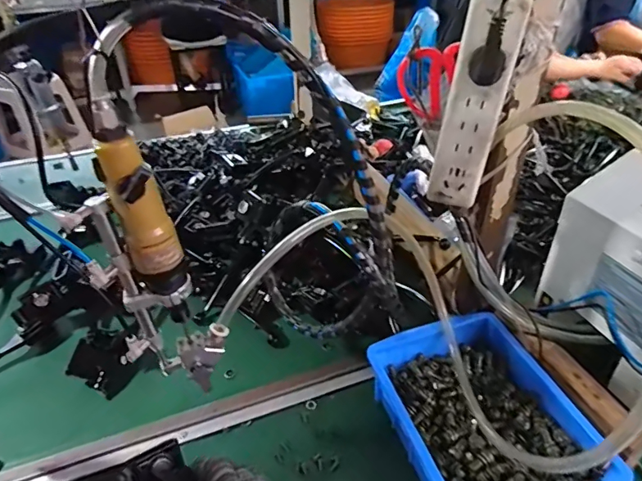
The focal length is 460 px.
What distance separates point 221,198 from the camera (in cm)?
90.9

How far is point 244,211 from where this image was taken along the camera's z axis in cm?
73.8

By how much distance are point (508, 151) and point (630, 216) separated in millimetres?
154

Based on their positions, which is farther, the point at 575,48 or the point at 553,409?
the point at 575,48

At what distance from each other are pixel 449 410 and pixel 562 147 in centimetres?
79.9

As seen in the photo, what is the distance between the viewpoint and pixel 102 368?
2.025ft

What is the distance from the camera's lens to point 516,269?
774 millimetres

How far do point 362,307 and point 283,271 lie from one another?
0.750 feet

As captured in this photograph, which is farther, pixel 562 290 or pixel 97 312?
pixel 97 312

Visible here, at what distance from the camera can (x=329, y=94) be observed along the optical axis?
402 mm

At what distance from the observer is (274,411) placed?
1.917 feet

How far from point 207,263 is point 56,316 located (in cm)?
23.4

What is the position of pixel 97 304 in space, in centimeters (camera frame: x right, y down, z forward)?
(-34.6, 10.0, 72.8)

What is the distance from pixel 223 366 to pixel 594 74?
1.352 metres

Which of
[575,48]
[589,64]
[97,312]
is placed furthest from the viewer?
[575,48]

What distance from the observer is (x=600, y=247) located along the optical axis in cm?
53.3

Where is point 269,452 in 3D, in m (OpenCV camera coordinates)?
(-0.058, 0.245, 0.534)

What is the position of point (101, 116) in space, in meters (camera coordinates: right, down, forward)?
(-0.158, -0.089, 0.341)

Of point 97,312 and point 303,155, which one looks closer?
point 97,312

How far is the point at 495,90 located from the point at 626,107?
117.4 cm

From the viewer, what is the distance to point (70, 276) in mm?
722

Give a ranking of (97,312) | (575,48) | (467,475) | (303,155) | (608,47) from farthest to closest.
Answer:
(575,48) → (608,47) → (303,155) → (97,312) → (467,475)

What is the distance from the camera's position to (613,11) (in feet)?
5.582
